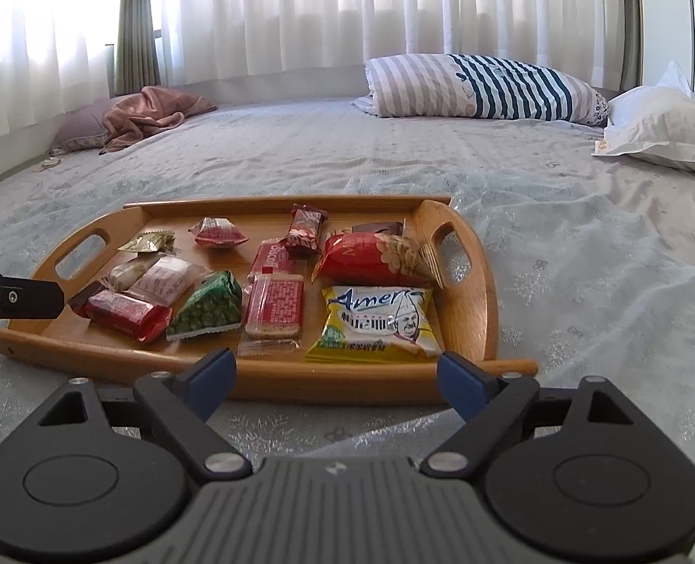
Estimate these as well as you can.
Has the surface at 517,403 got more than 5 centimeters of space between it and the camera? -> yes
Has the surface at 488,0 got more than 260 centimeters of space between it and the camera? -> no
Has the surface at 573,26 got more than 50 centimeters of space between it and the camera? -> yes
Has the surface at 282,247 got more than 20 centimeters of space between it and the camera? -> yes
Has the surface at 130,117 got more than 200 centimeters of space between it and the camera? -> no
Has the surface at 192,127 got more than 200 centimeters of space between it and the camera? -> no
